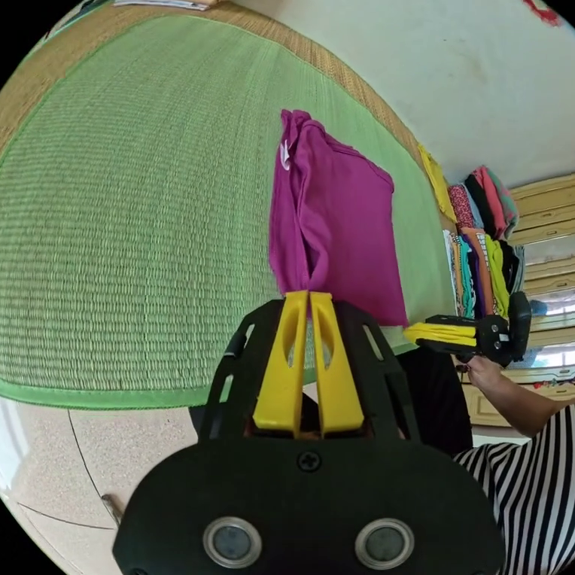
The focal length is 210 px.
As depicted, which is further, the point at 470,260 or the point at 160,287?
the point at 470,260

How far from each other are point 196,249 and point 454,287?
3.145 feet

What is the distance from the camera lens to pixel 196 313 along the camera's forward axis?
186 millimetres

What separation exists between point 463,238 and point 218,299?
3.394ft

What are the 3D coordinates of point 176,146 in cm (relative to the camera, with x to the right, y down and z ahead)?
(-13.2, -16.5, 19.9)

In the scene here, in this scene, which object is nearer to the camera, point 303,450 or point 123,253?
point 303,450

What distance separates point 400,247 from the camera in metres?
0.44

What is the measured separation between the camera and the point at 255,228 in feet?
0.79

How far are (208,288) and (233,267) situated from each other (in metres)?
0.04

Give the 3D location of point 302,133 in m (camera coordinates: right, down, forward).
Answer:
(0.017, -0.241, 0.283)

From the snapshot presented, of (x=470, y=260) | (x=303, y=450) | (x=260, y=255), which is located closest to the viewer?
(x=303, y=450)

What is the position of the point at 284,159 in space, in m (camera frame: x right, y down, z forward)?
(-0.007, -0.177, 0.264)

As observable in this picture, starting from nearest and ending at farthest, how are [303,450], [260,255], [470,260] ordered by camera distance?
[303,450] < [260,255] < [470,260]

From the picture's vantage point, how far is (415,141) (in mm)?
843

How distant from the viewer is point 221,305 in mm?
201

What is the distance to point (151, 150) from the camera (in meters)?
0.18

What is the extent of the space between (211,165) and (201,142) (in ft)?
0.13

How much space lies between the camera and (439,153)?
0.94 meters

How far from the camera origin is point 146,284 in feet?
0.54

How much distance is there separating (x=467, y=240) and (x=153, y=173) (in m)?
1.07

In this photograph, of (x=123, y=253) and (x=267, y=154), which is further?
(x=267, y=154)

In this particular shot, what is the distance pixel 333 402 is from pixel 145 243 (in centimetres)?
19.9

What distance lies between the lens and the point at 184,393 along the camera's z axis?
16.1 centimetres
